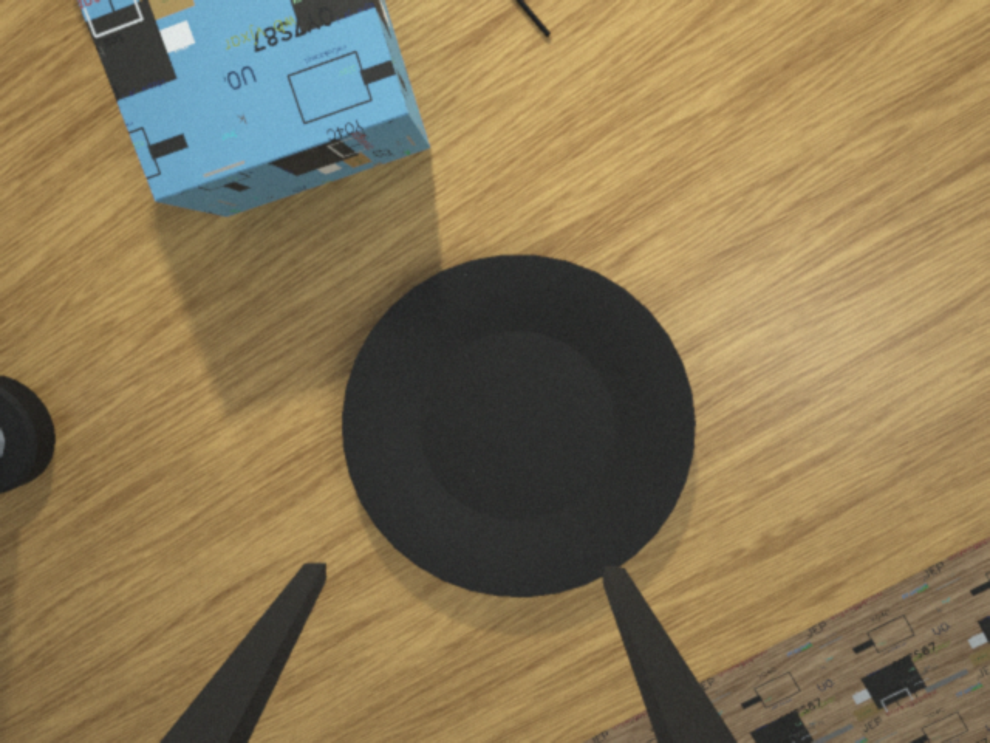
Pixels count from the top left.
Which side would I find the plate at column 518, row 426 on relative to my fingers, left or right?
Right.
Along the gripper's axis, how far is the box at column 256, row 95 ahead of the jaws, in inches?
7.3 in.
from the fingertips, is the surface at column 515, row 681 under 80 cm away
Yes.
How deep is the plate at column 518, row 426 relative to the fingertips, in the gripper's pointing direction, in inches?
9.7 in.
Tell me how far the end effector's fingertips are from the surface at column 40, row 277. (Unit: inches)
16.8 in.
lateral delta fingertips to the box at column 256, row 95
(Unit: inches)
Left: 4.7 in.
